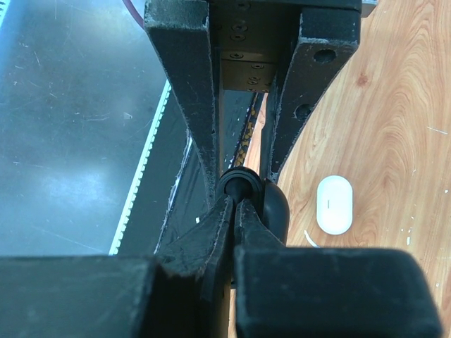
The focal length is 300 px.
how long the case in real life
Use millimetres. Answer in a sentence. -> My estimate is 67mm.
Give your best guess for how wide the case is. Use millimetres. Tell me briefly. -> Maybe 40mm.
